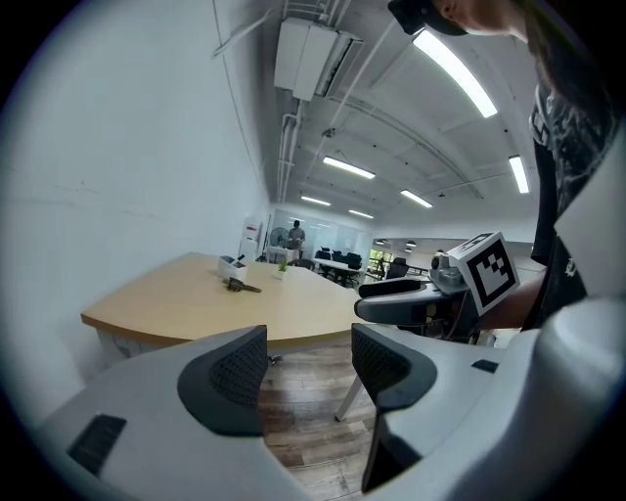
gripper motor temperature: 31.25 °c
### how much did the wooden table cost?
can't tell from the photo

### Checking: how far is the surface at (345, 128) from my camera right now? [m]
Roughly 2.70 meters

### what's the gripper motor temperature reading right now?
the gripper motor is reading 31.25 °c.

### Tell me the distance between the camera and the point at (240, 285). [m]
Roughly 0.52 meters

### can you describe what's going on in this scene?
it's a fisheye view of a bright office-like room with white walls, ceiling lights and a wood-look floor. a light wooden table with a few small items on it sits ahead, between the camera and some desks and chairs further back. a person stands close by on the right, near another gripper with a black and white marker on it.

